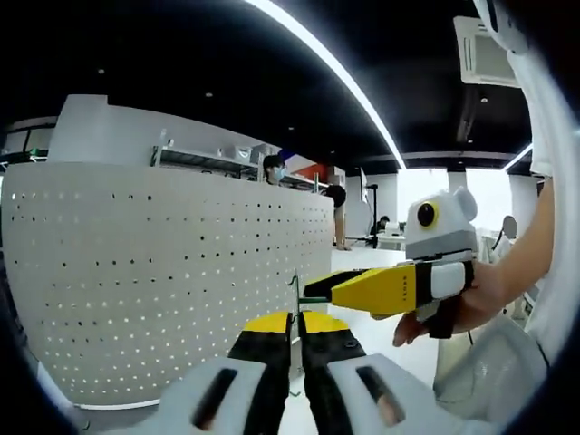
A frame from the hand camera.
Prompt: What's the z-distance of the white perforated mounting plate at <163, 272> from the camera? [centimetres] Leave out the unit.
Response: 20.1

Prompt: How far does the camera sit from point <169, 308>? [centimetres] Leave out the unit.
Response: 20.2

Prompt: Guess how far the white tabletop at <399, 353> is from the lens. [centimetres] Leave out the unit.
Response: 32.3

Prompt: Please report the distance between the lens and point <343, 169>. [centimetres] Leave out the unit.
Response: 547.5

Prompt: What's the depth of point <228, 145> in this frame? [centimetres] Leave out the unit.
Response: 290.1

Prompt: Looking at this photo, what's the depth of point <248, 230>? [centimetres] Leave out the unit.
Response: 31.0

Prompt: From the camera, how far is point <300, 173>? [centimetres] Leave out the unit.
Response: 437.7

